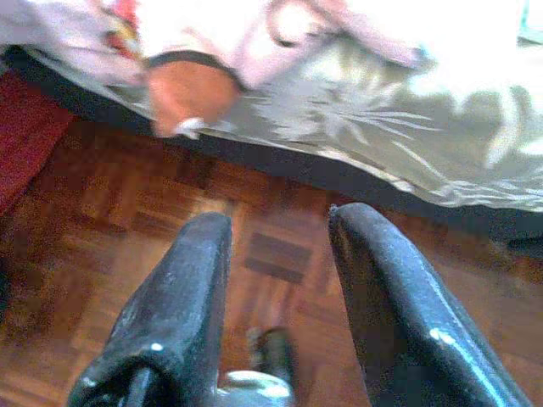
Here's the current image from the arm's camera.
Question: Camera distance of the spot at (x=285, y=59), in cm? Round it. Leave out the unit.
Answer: 29

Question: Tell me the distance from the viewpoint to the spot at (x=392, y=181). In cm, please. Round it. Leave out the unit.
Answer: 47

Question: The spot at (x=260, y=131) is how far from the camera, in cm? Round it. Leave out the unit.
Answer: 46

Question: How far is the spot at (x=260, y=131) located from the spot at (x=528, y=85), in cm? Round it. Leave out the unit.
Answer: 29

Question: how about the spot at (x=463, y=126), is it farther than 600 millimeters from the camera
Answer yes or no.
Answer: no

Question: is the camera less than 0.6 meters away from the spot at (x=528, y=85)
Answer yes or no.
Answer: yes

